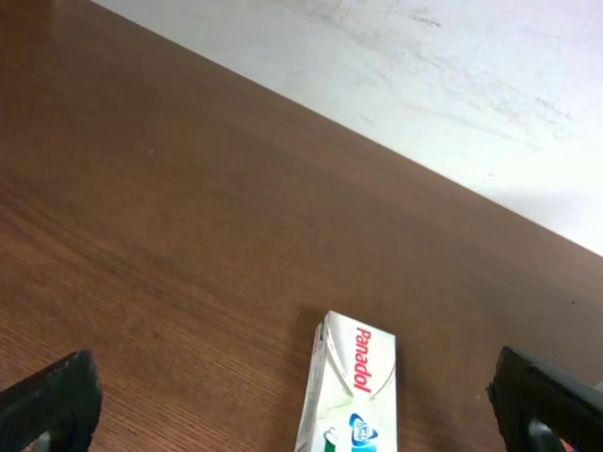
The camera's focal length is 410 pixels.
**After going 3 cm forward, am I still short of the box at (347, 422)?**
yes

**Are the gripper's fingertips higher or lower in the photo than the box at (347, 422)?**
higher

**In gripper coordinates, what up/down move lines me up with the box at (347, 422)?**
12.2 cm down

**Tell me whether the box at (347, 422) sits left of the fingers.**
no

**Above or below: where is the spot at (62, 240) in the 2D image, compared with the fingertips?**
above

